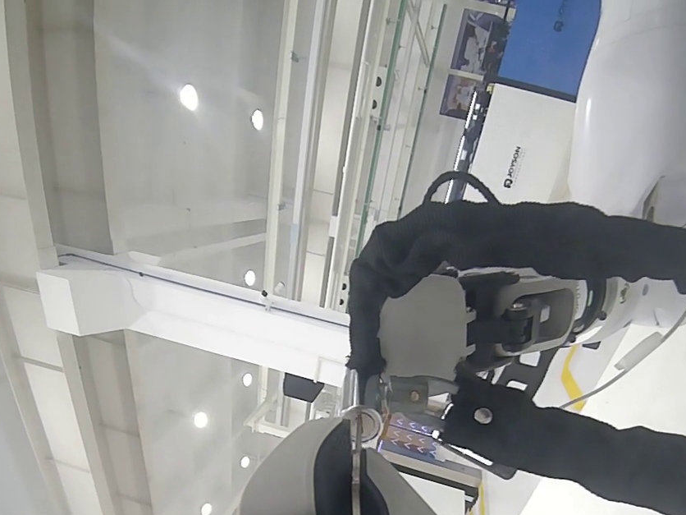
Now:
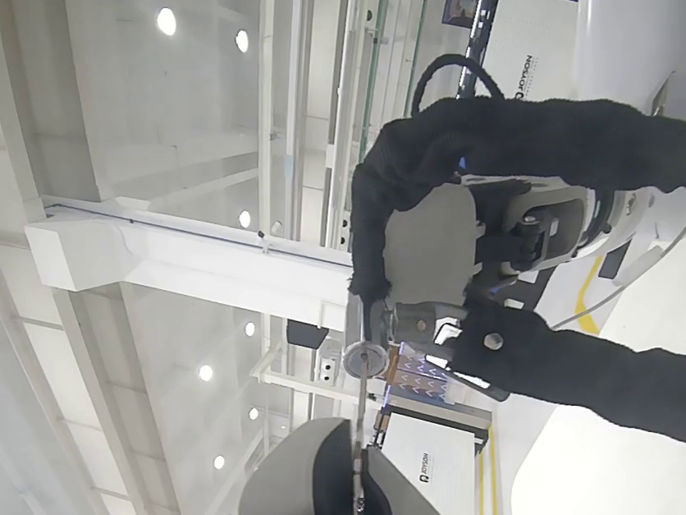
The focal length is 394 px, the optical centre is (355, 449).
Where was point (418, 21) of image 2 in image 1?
[418, 112]
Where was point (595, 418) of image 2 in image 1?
[582, 492]
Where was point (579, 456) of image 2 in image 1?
out of view
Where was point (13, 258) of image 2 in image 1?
[21, 300]
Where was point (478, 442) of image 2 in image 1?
[468, 499]
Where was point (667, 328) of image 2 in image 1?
[654, 409]
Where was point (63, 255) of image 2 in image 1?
[71, 301]
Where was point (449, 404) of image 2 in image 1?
[439, 461]
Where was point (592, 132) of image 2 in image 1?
moved
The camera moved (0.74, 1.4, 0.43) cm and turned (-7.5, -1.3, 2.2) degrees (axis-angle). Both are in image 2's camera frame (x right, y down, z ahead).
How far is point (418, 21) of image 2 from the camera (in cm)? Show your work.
In image 1: (418, 112)
Lens distortion: too large to triangulate
Depth by eye ≈ 399.8 cm
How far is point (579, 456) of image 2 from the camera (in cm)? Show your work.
In image 1: out of view, so can't triangulate
Depth by eye ≈ 52.7 cm
